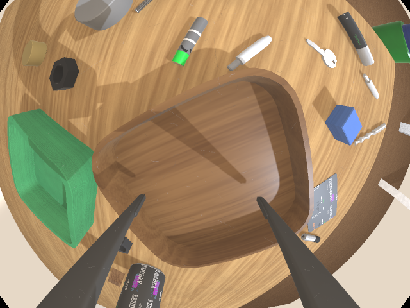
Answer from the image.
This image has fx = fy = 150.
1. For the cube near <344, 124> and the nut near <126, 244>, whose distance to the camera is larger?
the nut
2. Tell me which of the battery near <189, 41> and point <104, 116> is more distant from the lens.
point <104, 116>
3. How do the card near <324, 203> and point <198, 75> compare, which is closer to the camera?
point <198, 75>
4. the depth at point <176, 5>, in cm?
8.9 cm
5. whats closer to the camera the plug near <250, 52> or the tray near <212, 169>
the plug
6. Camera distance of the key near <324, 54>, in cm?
9.6 cm
